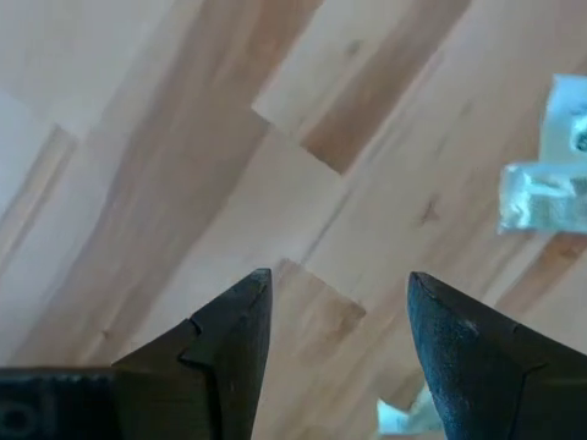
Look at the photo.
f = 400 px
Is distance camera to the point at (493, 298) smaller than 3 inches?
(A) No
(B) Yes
A
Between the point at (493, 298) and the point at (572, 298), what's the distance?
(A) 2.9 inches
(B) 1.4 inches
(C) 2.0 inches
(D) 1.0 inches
B
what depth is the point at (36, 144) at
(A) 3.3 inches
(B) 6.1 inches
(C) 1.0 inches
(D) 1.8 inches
B
